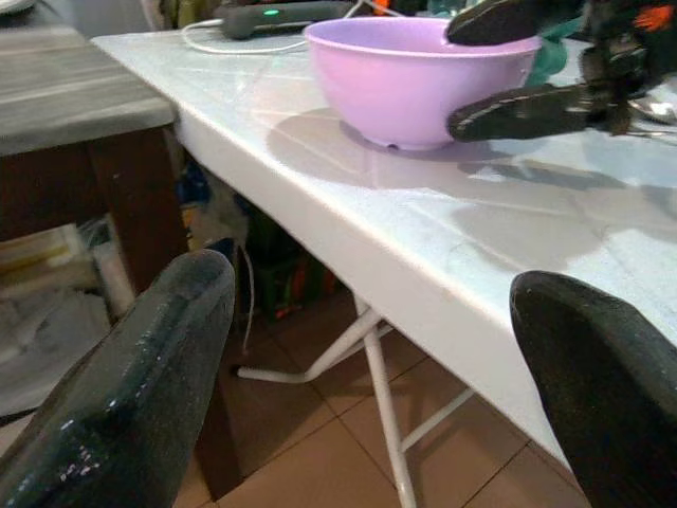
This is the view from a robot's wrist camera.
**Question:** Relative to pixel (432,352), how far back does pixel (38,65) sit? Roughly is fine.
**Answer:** 9 inches

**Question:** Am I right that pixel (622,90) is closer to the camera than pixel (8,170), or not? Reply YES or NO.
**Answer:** YES

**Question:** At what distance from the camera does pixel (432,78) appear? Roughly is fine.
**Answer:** 8 inches

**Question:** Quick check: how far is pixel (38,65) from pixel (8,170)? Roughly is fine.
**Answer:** 8 inches

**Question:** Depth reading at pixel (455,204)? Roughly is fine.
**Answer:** 9 inches

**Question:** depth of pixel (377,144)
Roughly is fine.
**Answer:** 11 inches

